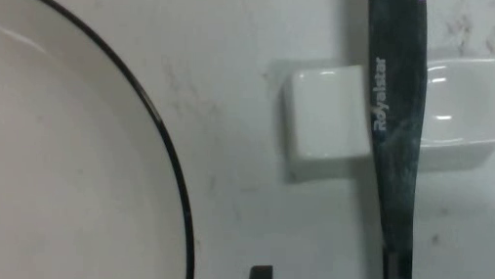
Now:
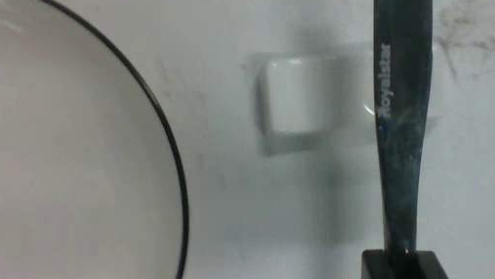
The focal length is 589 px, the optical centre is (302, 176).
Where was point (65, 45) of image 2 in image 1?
[58, 47]
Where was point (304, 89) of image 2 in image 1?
[336, 105]
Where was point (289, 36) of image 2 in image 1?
[320, 42]
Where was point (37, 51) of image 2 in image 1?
[25, 53]
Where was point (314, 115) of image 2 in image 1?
[348, 136]
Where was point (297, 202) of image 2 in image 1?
[324, 237]
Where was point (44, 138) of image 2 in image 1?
[30, 155]
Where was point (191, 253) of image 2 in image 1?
out of view
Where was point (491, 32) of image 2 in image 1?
out of view
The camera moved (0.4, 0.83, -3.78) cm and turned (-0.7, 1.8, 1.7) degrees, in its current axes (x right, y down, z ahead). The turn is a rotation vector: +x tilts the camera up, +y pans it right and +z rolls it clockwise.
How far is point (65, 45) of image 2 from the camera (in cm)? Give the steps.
In image 1: (58, 47)
Lens distortion: small
Corrected for the turn = (58, 47) rotated by (0.7, -1.8, -1.7) degrees = (31, 45)
Parallax in x = 31 - 65 = -34 px
Pixels from centre = 31 - 302 = -271 px
Depth = (focal length * move right - pixels from centre * move ahead) / parallax = (589 * 0.4 - (-271) * (-3.78)) / (-34) = (235.6 - 1024.38) / (-34) = -788.78 / (-34) = 23.2 cm
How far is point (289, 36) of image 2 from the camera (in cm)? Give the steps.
In image 1: (320, 42)
Lens distortion: small
Corrected for the turn = (320, 42) rotated by (0.7, -1.8, -1.7) degrees = (297, 34)
Parallax in x = 297 - 289 = 8 px, too small to triangulate
Estimated depth ~ 24.7 cm
